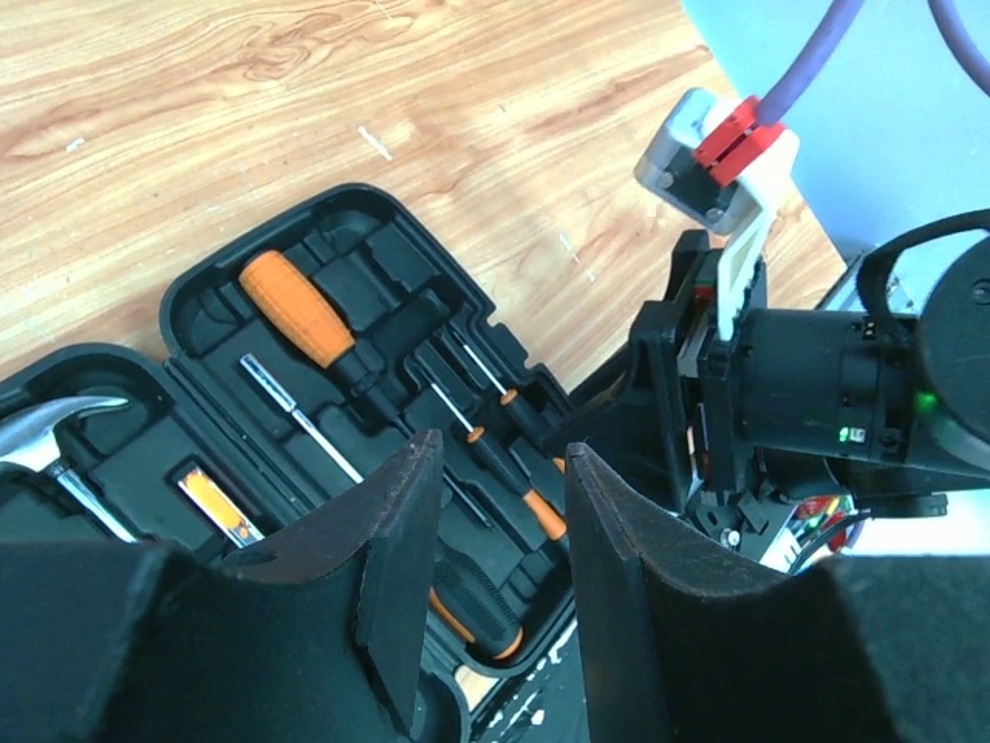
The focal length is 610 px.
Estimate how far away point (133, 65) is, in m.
0.314
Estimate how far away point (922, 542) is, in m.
0.542
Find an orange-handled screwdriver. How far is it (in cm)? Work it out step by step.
Position in the image: (311, 318)
Endpoints: (250, 261), (400, 411)
Apparent span = √((400 - 250)² + (411 - 261)²) = 212 px
Actual span ≈ 10.4 cm
Depth = focal length · actual span / apparent span = 610 · 10.4 / 212 = 29.9 cm
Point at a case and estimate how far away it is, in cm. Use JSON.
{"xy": [194, 285], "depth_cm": 27.9}
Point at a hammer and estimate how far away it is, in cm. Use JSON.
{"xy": [34, 434], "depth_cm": 23.9}
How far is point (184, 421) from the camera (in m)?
0.260
